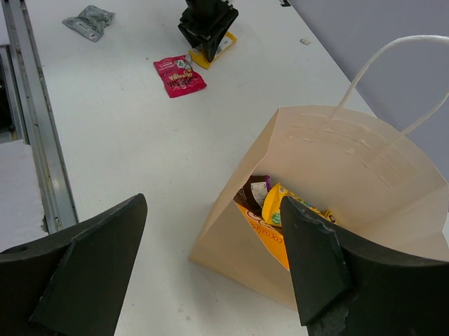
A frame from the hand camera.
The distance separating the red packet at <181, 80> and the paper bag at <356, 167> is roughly 41 cm.
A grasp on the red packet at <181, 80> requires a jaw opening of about 7 cm.
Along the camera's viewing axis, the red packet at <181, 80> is 59 cm out.
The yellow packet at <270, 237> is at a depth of 30 cm.
